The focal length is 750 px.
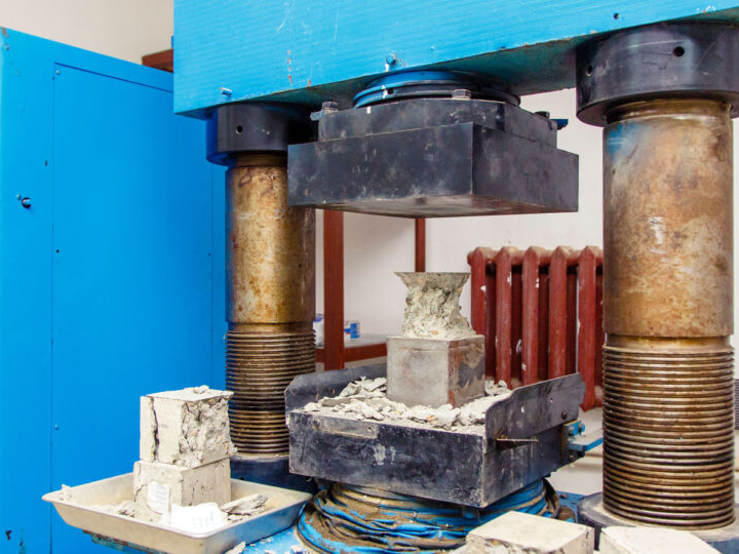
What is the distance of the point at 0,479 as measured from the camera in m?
1.66

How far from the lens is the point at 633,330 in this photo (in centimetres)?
119

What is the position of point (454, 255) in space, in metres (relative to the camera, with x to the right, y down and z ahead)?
(0.36, -0.09, 3.20)

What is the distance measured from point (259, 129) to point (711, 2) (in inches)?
36.8

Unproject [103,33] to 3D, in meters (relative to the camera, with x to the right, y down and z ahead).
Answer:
(-1.09, -1.00, 3.10)

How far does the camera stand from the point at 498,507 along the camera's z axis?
4.40 feet

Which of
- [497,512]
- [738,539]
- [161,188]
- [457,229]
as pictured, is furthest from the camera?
[457,229]

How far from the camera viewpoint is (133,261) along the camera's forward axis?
1.96 metres

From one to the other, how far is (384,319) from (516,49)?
2.28 metres

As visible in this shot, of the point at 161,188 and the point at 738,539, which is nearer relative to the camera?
the point at 738,539

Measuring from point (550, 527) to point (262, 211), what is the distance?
0.95 meters

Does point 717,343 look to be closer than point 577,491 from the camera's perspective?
Yes

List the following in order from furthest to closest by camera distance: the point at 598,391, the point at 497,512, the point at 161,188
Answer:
the point at 598,391 → the point at 161,188 → the point at 497,512

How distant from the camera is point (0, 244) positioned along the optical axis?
1.67 m

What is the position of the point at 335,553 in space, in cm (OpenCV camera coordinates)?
(-6, 48, 130)

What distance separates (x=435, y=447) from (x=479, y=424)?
3.5 inches

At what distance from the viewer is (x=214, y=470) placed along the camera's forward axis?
57.2 inches

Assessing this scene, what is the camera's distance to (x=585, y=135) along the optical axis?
112 inches

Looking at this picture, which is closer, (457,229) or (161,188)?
(161,188)

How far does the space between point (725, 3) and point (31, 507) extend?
67.2 inches

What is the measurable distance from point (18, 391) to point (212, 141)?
2.34 ft

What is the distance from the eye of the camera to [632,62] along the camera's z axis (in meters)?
1.15

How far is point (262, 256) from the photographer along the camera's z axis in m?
1.70
